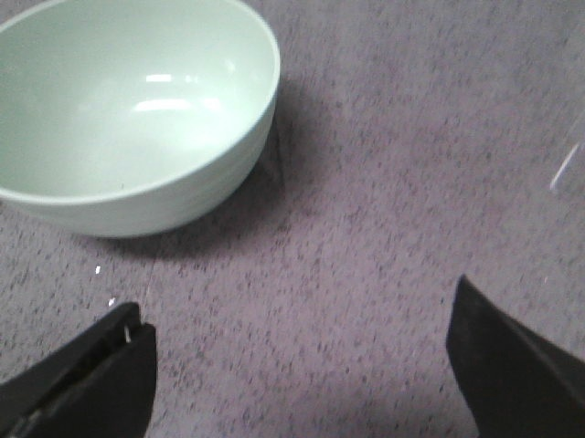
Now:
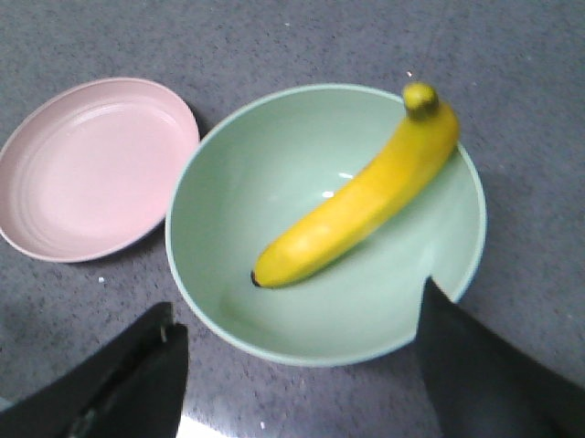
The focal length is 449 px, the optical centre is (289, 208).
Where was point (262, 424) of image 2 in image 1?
hidden
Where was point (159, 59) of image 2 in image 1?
out of view
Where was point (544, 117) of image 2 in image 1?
[336, 29]
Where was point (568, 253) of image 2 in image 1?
[378, 118]
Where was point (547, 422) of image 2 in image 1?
on the gripper
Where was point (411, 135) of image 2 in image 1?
out of view
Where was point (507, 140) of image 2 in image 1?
[310, 50]
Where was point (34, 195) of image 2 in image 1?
out of view
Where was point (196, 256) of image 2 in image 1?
out of view
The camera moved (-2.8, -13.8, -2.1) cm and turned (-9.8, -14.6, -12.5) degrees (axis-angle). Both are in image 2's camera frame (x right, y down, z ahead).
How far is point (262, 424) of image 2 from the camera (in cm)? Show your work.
In image 1: hidden, so can't triangulate
Estimated depth ~ 31.9 cm
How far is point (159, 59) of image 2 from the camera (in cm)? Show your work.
In image 1: out of view, so can't triangulate
Estimated depth ~ 49.6 cm
